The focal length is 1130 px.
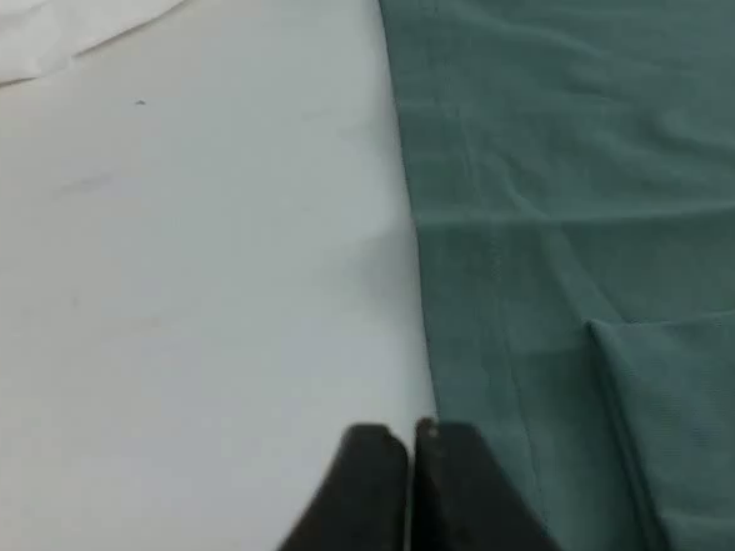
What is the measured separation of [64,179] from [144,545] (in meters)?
0.152

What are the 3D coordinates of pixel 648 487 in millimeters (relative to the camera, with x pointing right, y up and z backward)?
(65, -49, -263)

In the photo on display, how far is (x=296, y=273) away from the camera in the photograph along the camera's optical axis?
0.331 metres

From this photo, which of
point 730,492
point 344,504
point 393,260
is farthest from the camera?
point 393,260

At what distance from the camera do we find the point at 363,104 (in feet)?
1.297

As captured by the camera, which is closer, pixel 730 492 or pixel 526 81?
pixel 730 492

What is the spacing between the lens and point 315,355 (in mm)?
307

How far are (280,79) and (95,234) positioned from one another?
98 mm

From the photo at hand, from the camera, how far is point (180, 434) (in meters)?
0.290

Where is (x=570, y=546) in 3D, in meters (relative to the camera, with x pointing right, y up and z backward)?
(0.045, -0.061, -0.256)

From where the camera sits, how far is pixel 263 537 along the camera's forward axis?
10.43 inches

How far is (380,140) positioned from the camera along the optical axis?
1.240 ft

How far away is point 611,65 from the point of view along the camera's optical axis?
39.7 cm

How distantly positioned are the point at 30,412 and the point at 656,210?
0.187 m

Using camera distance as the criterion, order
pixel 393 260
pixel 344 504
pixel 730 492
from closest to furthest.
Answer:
1. pixel 344 504
2. pixel 730 492
3. pixel 393 260

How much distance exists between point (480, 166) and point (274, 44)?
0.371ft

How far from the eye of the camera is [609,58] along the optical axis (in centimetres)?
40.1

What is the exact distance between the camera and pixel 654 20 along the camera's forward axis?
41.5 cm

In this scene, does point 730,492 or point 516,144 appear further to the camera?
point 516,144

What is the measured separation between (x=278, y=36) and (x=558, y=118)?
0.394 ft

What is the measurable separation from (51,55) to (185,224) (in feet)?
0.381

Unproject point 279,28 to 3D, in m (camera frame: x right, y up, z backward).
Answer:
(-0.034, 0.097, -0.438)

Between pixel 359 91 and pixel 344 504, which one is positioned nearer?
pixel 344 504
